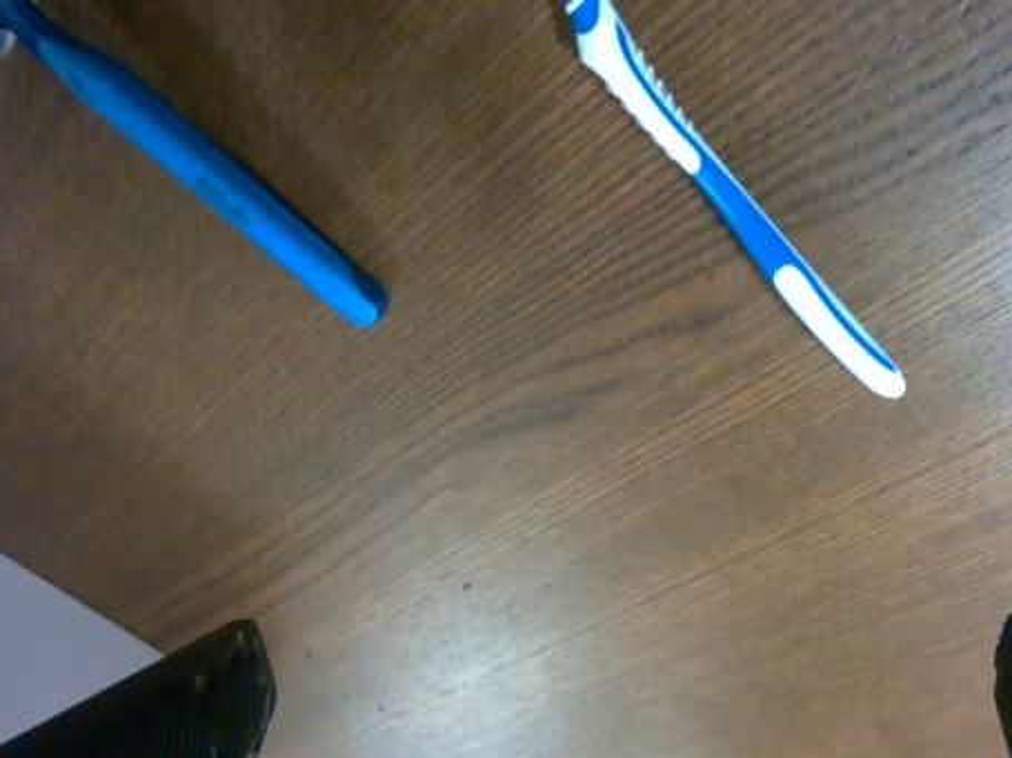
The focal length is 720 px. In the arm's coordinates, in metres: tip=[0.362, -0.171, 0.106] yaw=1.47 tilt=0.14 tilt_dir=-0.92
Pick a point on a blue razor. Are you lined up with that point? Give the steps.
Blue razor: pixel (105, 85)
Spot straight below the gripper: (662, 315)
Error right in the image ≈ -0.127 m
Error up in the image ≈ 0.059 m
Image right, in the arm's axes = (cos(yaw), sin(yaw)) = (cos(1.47), sin(1.47)) = (0.101, 0.995)
Image up, in the arm's axes = (-sin(yaw), cos(yaw)) = (-0.995, 0.101)
Move = error right × image right + error up × image up = -0.127 × (0.101, 0.995) + 0.059 × (-0.995, 0.101) = (-0.072, -0.120) m
Target = tip + move = (0.362, -0.171) + (-0.072, -0.120) = (0.290, -0.291) m
Length of the move = √((-0.072)² + (-0.120)²) = 0.140 m
Lined up (within 0.02 m)? 0.140 ≥ 0.02, so no
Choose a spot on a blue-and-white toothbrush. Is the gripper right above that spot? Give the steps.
Blue-and-white toothbrush: pixel (610, 54)
Spot straight below the gripper: (662, 315)
Error right in the image ≈ -0.013 m
Error up in the image ≈ 0.065 m
Image right, in the arm's axes = (cos(yaw), sin(yaw)) = (cos(1.47), sin(1.47)) = (0.101, 0.995)
Image up, in the arm's axes = (-sin(yaw), cos(yaw)) = (-0.995, 0.101)
Move = error right × image right + error up × image up = -0.013 × (0.101, 0.995) + 0.065 × (-0.995, 0.101) = (-0.066, -0.006) m
Target = tip + move = (0.362, -0.171) + (-0.066, -0.006) = (0.296, -0.177) m
Length of the move = √((-0.066)² + (-0.006)²) = 0.066 m
Lined up (within 0.02 m)? 0.066 ≥ 0.02, so no
